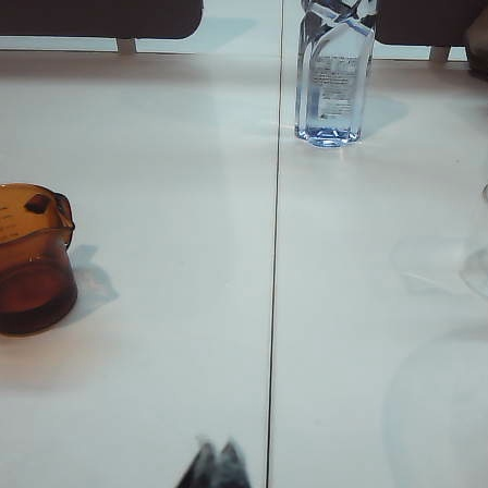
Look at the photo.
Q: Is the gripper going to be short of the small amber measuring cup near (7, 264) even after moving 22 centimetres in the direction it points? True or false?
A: false
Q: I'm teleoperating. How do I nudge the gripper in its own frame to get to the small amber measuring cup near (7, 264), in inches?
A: left by 4.6 inches, then down by 1.7 inches, then forward by 5.3 inches
